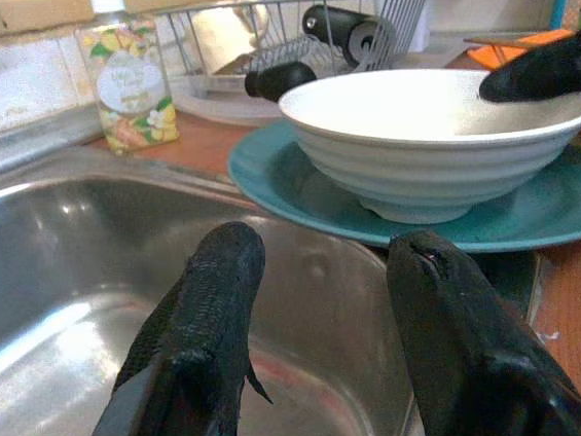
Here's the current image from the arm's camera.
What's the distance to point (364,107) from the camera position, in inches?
Roughly 11.3in
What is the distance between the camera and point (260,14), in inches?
Roughly 19.6in
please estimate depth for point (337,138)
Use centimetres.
Roughly 18.7cm
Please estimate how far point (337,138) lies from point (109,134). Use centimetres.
Roughly 30.0cm
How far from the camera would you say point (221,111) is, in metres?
Roughly 0.449m
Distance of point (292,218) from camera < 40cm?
Yes
